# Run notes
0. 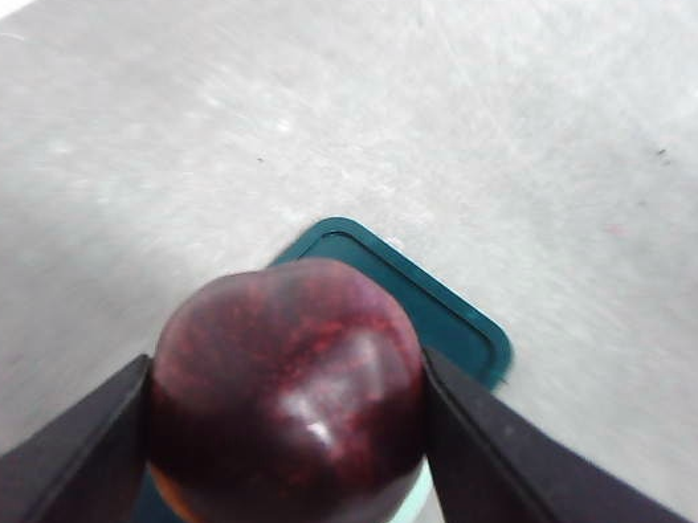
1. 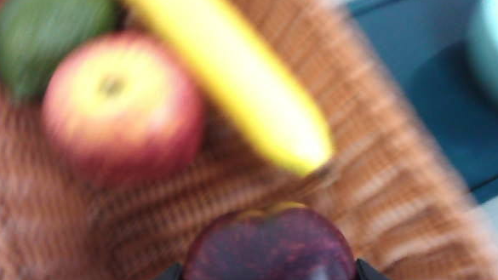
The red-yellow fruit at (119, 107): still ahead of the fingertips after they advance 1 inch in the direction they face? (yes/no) yes
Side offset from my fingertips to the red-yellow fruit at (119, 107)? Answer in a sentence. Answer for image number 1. Compared with the fingertips, the red-yellow fruit at (119, 107) sits off to the side by 2.5 inches to the left.
